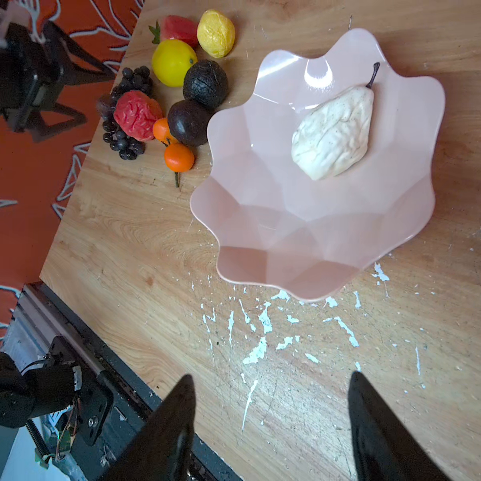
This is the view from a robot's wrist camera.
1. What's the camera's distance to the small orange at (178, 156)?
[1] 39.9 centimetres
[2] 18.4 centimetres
1
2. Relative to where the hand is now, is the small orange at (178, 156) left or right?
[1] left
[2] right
1
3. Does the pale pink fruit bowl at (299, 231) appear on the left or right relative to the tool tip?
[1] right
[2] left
1
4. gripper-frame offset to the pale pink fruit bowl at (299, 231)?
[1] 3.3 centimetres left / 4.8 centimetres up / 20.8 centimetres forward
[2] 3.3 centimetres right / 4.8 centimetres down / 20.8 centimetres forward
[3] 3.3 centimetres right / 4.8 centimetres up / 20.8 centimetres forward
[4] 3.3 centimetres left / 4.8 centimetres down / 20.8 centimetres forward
2
